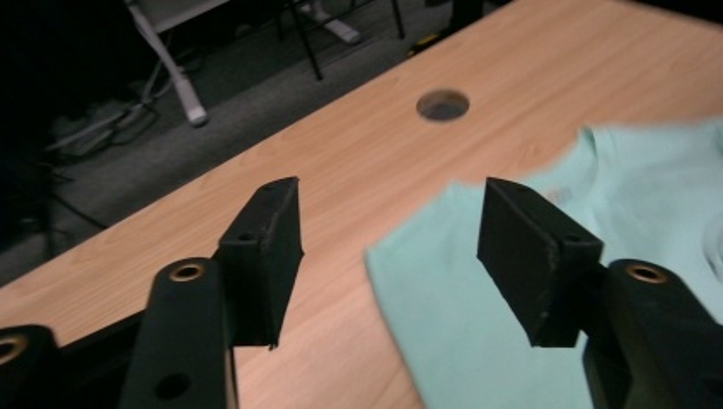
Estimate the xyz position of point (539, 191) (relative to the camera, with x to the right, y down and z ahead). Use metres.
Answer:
(0.134, -0.010, 0.278)

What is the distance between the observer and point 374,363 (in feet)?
0.738

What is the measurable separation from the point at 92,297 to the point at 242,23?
2.190 meters

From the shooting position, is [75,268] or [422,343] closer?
[422,343]

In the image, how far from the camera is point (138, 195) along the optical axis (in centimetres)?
142.1

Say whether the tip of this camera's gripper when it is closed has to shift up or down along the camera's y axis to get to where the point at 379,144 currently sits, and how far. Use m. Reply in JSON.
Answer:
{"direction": "up", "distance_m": 0.058}

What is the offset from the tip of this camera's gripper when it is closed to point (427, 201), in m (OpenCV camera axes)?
(0.041, -0.004, 0.180)

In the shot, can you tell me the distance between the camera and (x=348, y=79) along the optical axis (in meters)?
1.640

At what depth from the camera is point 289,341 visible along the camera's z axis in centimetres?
24.3

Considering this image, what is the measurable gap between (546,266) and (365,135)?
0.290 meters

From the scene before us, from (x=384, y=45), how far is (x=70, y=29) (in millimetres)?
1379

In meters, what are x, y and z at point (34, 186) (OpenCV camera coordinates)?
(-1.240, -0.069, 1.393)

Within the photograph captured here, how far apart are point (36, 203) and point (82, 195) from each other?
0.476ft

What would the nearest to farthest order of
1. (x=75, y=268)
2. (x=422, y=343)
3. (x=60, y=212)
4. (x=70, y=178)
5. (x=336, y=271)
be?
(x=422, y=343) → (x=336, y=271) → (x=75, y=268) → (x=60, y=212) → (x=70, y=178)

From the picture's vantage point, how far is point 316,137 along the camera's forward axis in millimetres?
362

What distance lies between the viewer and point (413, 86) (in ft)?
1.258

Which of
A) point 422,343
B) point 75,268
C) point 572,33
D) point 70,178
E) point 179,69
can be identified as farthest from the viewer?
point 179,69

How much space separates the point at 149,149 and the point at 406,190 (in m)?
1.621

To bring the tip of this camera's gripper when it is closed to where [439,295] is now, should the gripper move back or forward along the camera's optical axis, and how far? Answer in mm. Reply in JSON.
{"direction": "forward", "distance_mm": 132}

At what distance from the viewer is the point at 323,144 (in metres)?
0.353

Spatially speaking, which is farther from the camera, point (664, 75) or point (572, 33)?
point (572, 33)

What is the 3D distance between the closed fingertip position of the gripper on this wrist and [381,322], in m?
0.148

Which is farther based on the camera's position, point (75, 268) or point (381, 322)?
point (75, 268)

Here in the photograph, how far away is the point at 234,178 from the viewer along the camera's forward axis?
0.347 meters

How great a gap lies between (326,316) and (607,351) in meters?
0.201

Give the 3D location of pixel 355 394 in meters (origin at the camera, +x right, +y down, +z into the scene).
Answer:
(-0.004, 0.111, 0.216)

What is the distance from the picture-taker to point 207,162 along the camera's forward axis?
1.467 m
